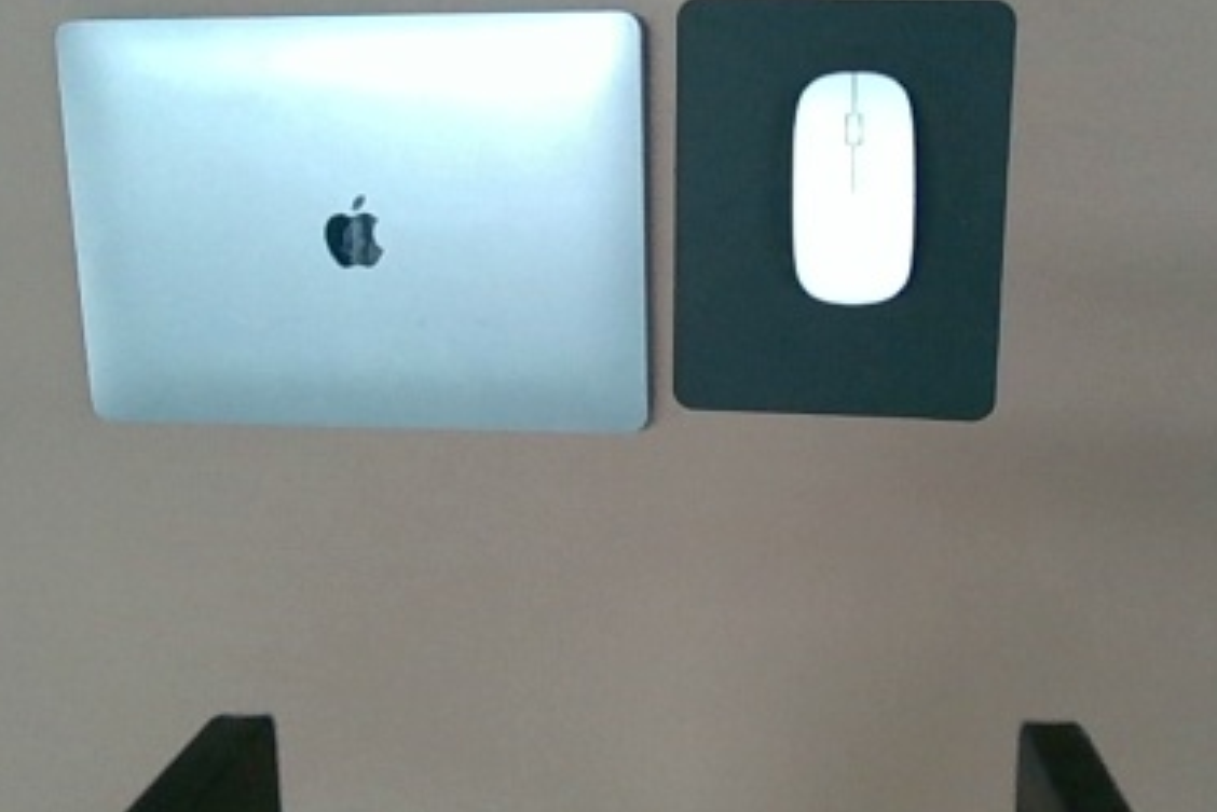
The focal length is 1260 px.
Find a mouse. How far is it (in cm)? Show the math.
Pixel: (856, 127)
Edge pixels: (854, 72), (854, 305)
Apparent size = 305 - 72 = 233 px
True size ≈ 11.2 cm
Depth = focal length × true size / apparent size = 1260 × 11.2 / 233 = 60.6 cm
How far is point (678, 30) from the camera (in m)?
0.616
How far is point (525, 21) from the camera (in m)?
0.615
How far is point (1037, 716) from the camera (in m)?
0.664
